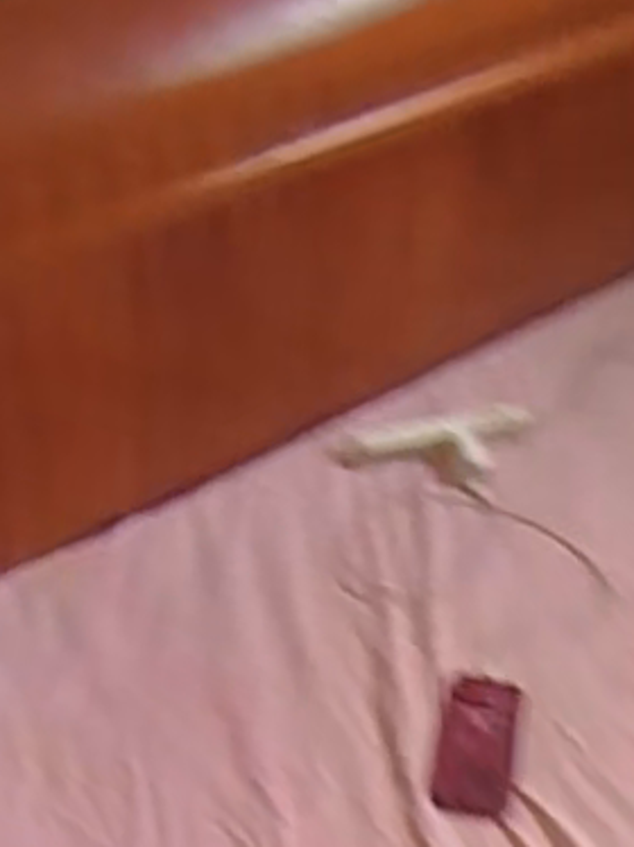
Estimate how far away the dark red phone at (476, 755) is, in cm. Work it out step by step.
Opposite edges: (488, 676), (465, 815)
True span parallel to the image plane ≈ 13.2 cm
Apparent span = √((488 - 465)² + (815 - 676)²) = 141 px
Focal length ≈ 1330 px
Depth = focal length × true span / apparent span = 1330 × 13.2 / 141 = 124.5 cm
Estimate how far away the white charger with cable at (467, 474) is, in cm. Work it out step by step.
Opposite edges: (328, 448), (609, 582)
True span parallel to the image plane ≈ 34.7 cm
Apparent span = √((609 - 328)² + (582 - 448)²) = 311 px
Depth = focal length × true span / apparent span = 1330 × 34.7 / 311 = 148.4 cm
